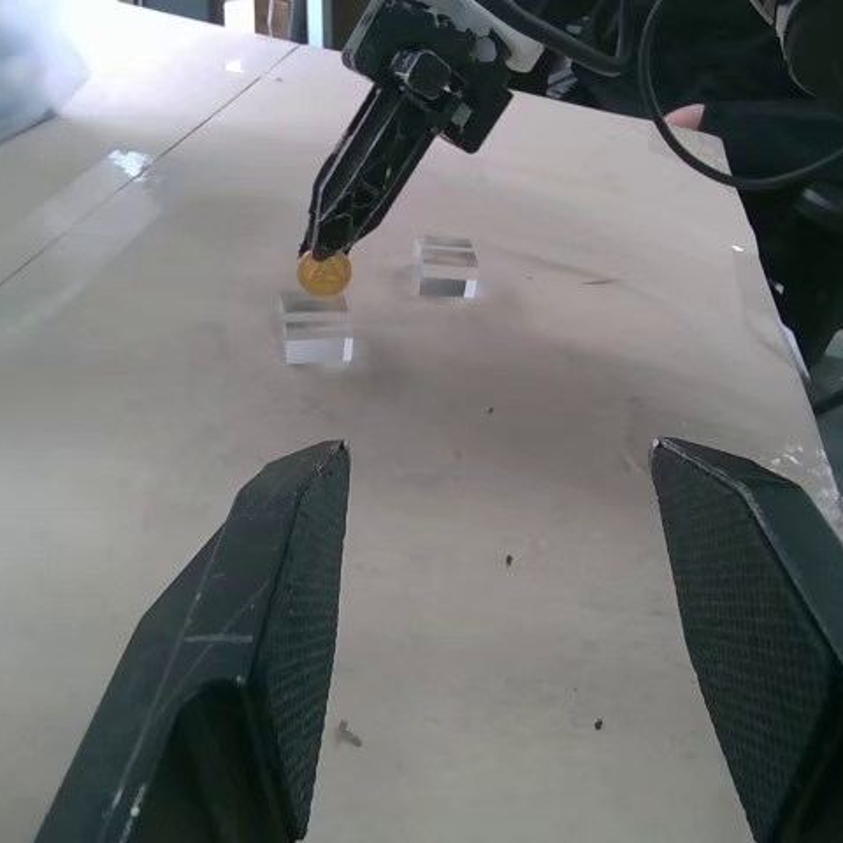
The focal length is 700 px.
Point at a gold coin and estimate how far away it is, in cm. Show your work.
Location: (322, 276)
Opposite edges: (299, 274), (350, 274)
Size in the image = 350 - 299 = 51 px
True size ≈ 2.0 cm
Distance from the camera = focal length * true size / size in the image = 700 * 2.0 / 51 = 27.5 cm
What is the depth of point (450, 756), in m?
0.177
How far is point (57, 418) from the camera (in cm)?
24.4
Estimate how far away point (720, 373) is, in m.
0.328
